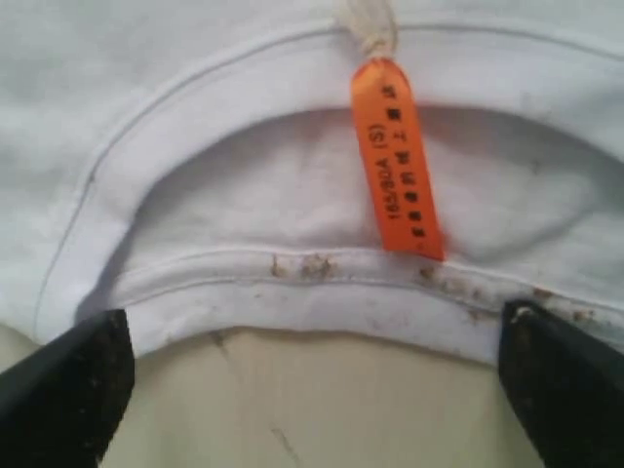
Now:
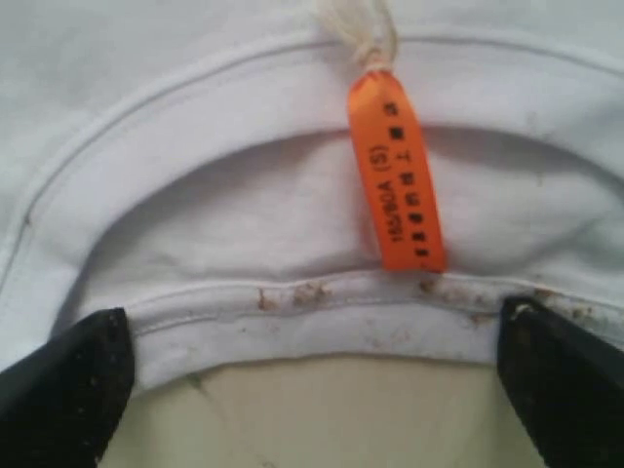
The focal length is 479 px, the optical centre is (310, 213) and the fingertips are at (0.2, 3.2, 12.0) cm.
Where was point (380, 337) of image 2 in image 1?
[381, 320]
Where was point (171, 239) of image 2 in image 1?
[204, 202]
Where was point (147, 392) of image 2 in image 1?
[174, 343]
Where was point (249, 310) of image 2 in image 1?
[263, 276]
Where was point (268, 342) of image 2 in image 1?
[278, 311]
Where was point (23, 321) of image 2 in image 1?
[80, 265]
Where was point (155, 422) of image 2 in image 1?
[180, 374]
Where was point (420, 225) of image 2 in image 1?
[416, 205]
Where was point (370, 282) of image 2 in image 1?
[373, 261]
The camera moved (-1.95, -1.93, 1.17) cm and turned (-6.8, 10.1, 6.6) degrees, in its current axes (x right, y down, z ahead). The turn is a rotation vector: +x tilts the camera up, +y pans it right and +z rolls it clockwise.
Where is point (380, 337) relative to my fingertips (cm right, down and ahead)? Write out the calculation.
Same point in image 1: (381, 320)
Lens distortion: small
Without the rotation = (381, 320) rotated by (6.8, -10.1, -6.6) degrees = (304, 257)
Shift in y = 257 − 337 = -80 px
Pixels from centre = 257 − 213 = 44 px
Depth = (focal length × move down − pixels from centre × move ahead) ÷ shift = (479 × (-1.93) − 44 × 1.17) ÷ (-80) = (-924.47 − 51.48) ÷ (-80) = -975.95 ÷ (-80) = 12.2 cm
Right of the camera = (x − centre x) × depth ÷ focal length = (380 − 310) × 12.2 ÷ 479 = 1.8 cm
Down from the camera = (y − centre y) × depth ÷ focal length = (337 − 213) × 12.2 ÷ 479 = 3.2 cm
From the fingertips = (right, down, depth) − fingertips = (1.8, 3.2, 12.2) − (0.2, 3.2, 12.0) = (1.6, 0.0, 0.2) cm
Is that point where the fingertips would close? yes
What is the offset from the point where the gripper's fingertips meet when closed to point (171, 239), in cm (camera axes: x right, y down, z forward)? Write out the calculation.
Same point in image 1: (204, 202)
Lens distortion: small
Without the rotation = (204, 202) rotated by (6.8, -10.1, -6.6) degrees = (106, 161)
Shift in y = 161 − 239 = -78 px
Pixels from centre = 161 − 213 = -52 px
Depth = (focal length × move down − pixels from centre × move ahead) ÷ shift = (479 × (-1.93) − (-52) × 1.17) ÷ (-78) = (-924.47 − (-60.84)) ÷ (-78) = -863.63 ÷ (-78) = 11.1 cm
Right of the camera = (x − centre x) × depth ÷ focal length = (171 − 310) × 11.1 ÷ 479 = -3.2 cm
Down from the camera = (y − centre y) × depth ÷ focal length = (239 − 213) × 11.1 ÷ 479 = 0.6 cm
From the fingertips = (right, down, depth) − fingertips = (-3.2, 0.6, 11.1) − (0.2, 3.2, 12.0) = (-3.4, -2.6, -0.9) cm
Is that point where the fingertips would close? no
